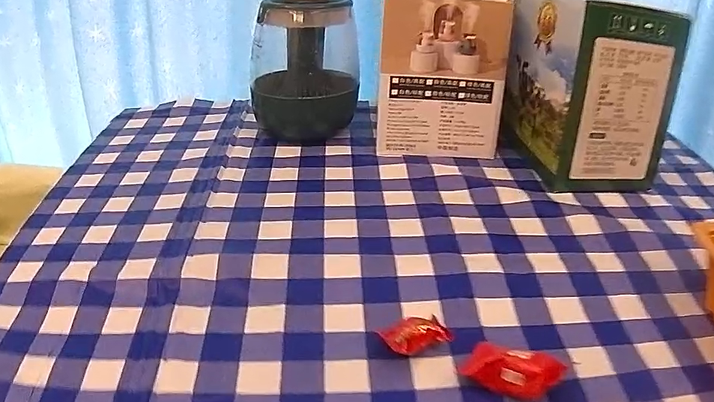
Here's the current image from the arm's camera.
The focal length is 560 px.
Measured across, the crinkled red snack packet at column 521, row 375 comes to 2.8cm.
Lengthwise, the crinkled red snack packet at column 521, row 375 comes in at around 5.9cm.
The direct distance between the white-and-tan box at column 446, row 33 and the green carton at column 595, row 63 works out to 15.3cm.
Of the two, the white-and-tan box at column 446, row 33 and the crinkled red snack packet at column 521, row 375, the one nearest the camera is the crinkled red snack packet.
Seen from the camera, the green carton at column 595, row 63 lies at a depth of 48.2cm.
